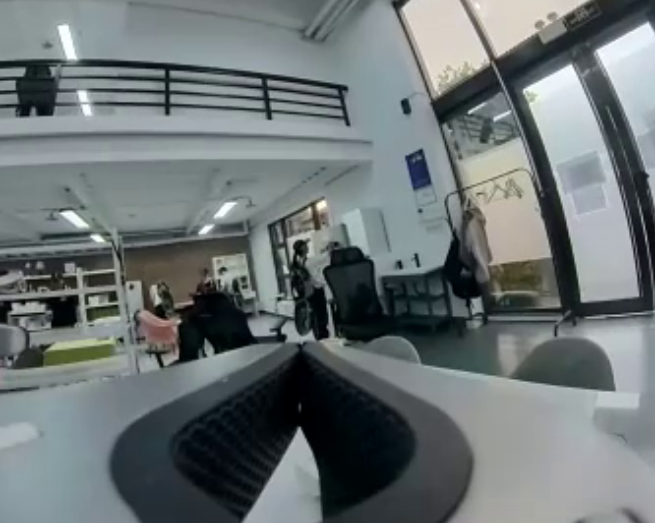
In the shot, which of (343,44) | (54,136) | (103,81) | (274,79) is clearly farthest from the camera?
(343,44)

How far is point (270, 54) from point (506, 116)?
3.112m

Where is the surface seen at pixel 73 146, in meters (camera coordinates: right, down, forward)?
(-2.320, -0.951, 2.020)

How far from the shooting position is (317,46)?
3.841 m

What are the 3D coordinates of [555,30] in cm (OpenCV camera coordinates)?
(207.1, -188.1, 175.0)

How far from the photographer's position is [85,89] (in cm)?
216.7

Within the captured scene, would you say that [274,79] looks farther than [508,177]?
Yes

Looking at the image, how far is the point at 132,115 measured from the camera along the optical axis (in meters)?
2.256

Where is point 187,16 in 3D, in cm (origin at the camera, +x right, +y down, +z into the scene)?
(-184.5, -317.3, 281.9)

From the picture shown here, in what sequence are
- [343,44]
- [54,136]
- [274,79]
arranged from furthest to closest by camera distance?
[343,44], [274,79], [54,136]

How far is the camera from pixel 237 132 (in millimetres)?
2801

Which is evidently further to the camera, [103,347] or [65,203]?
[65,203]

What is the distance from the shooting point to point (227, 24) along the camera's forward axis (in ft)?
10.181

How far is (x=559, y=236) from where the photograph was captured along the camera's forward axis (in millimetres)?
2364

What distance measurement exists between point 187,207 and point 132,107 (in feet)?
8.842

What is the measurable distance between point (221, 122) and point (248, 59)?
4.280ft

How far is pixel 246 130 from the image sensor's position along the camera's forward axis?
285.7cm

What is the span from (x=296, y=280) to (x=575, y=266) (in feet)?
9.760

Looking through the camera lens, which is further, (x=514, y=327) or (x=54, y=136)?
(x=514, y=327)

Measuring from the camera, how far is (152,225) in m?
5.389

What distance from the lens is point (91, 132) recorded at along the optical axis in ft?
6.736

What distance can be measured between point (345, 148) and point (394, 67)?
1.215 meters

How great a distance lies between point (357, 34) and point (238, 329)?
4.138 meters
